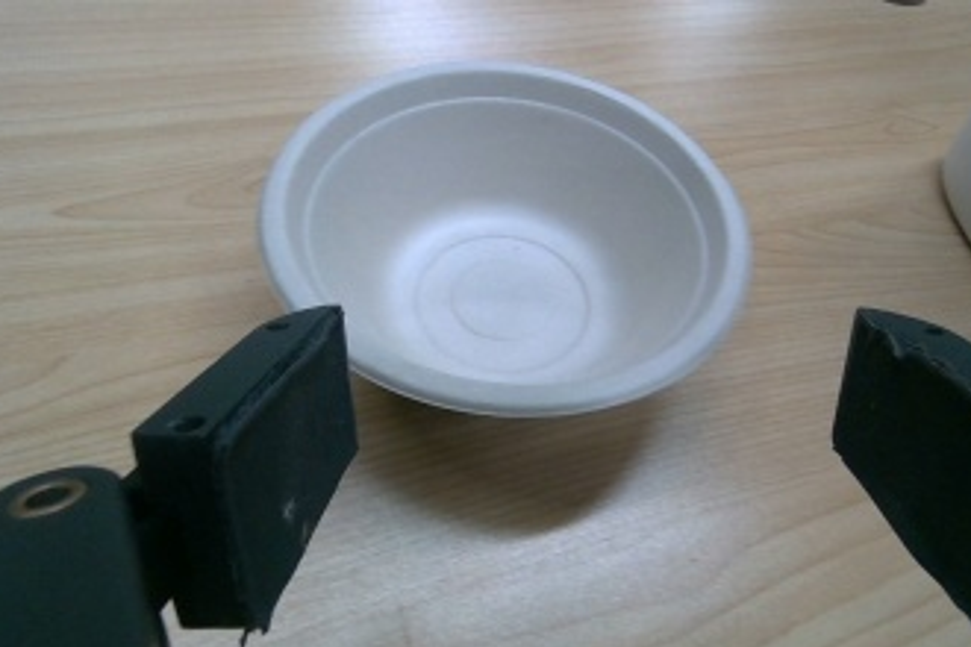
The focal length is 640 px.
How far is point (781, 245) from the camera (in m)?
0.249
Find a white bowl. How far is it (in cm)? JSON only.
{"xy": [498, 210], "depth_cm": 22.9}
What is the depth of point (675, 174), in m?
0.200
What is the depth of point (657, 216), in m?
0.204
